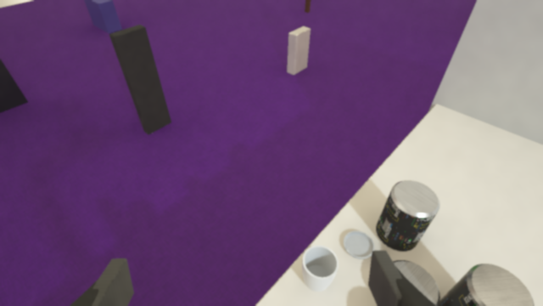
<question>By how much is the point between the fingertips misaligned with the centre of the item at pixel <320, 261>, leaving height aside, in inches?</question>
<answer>7 inches.</answer>
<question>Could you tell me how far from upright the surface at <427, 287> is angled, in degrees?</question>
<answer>90°.</answer>
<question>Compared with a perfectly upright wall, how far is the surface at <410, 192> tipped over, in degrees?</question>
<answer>90°.</answer>
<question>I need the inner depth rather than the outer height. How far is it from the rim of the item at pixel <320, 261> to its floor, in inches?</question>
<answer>2 inches.</answer>
